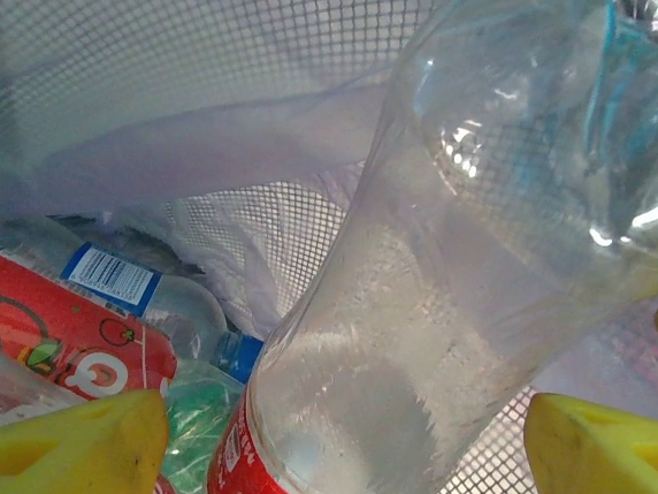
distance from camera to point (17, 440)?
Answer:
I'd estimate 2.8 in.
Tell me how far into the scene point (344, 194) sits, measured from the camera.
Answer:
Its depth is about 7.1 in.
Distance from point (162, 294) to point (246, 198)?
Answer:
My estimate is 2.6 in.
